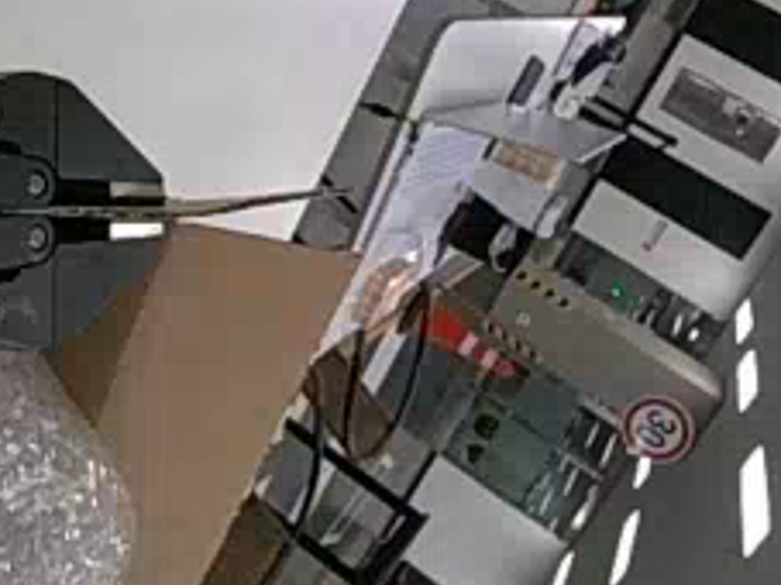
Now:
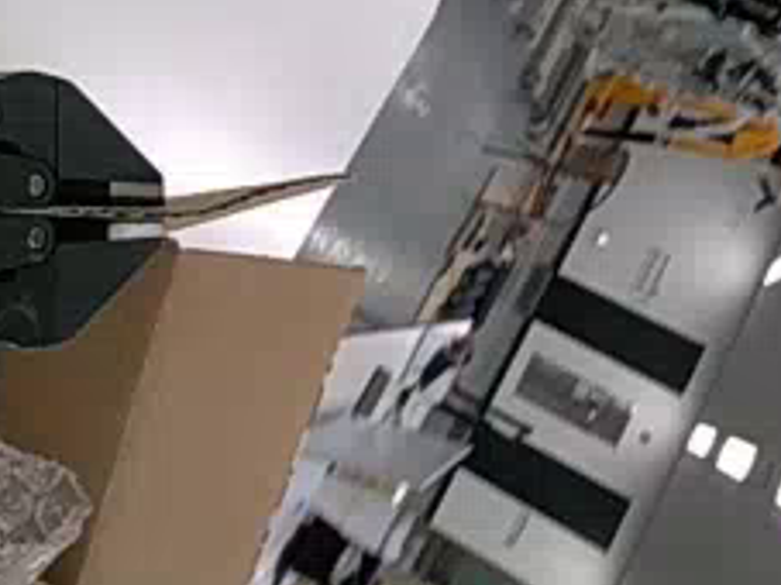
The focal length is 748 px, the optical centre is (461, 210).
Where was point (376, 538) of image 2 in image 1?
[530, 217]
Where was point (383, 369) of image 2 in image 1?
[538, 59]
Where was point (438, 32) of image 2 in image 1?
out of view
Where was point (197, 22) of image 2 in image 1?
out of view
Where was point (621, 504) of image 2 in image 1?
[761, 216]
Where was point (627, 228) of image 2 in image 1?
out of view
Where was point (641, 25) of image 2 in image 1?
out of view
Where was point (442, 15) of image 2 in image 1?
out of view
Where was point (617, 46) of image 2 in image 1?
out of view
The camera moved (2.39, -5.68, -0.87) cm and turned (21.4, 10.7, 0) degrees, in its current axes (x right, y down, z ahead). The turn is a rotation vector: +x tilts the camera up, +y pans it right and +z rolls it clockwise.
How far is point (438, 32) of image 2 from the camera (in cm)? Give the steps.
Same point in image 1: out of view, so can't triangulate
Estimated depth ≈ 295.4 cm
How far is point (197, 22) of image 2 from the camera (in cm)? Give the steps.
Same point in image 1: out of view, so can't triangulate
Estimated depth ≈ 38.7 cm
